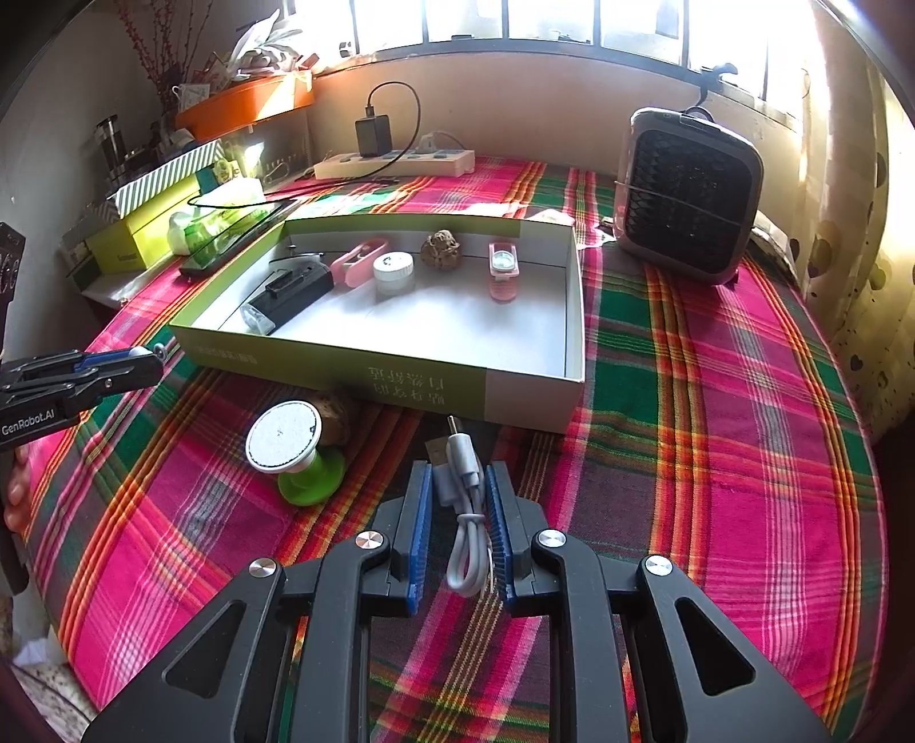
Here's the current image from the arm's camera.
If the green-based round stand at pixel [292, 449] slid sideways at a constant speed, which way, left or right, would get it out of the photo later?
right
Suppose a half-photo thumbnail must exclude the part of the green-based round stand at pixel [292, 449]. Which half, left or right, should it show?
right
